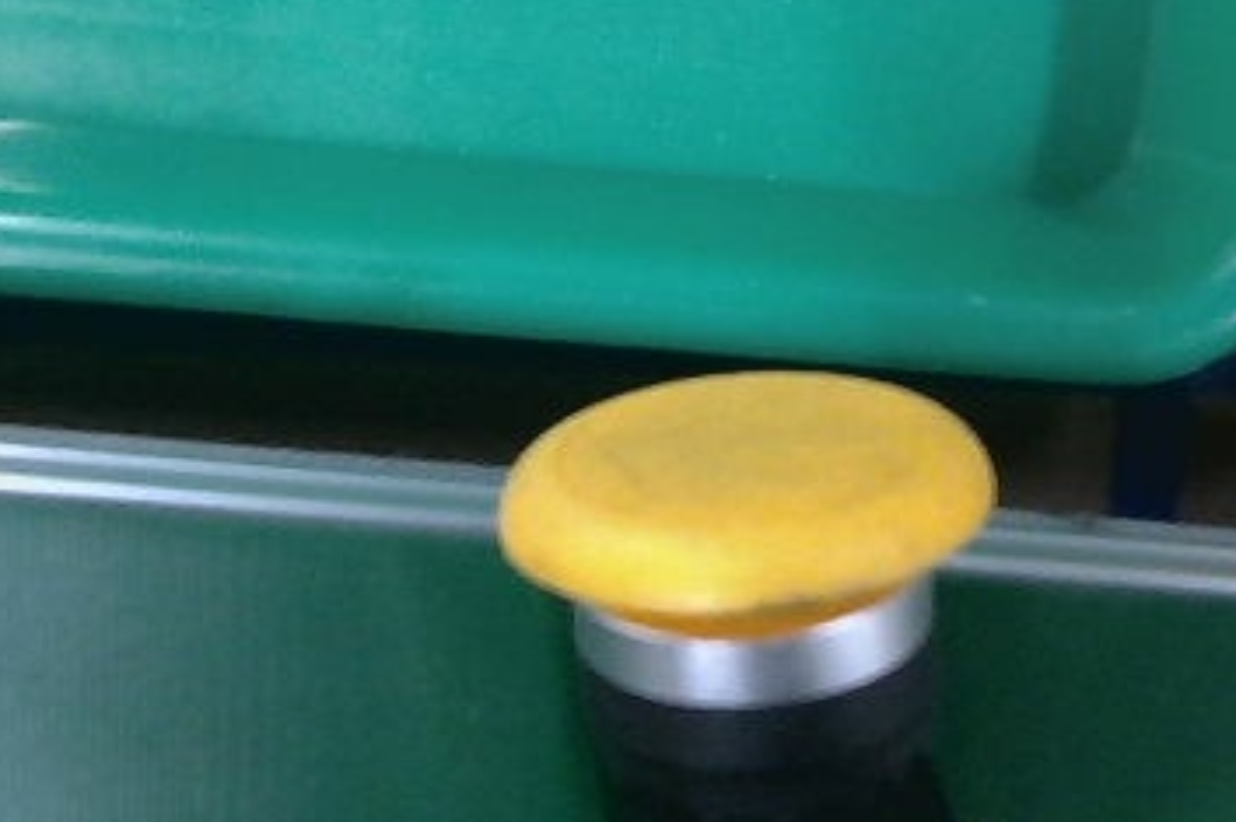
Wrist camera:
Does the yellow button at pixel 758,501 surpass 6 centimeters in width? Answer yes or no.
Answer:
no
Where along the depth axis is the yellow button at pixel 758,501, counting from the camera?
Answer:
13.1 centimeters
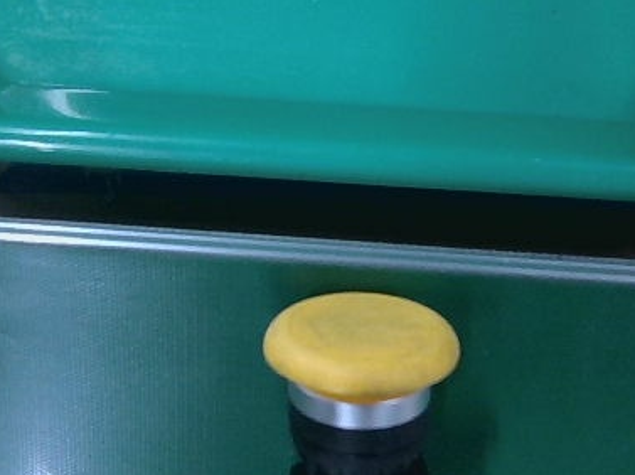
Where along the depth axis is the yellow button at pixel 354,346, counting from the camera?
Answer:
15.5 centimeters
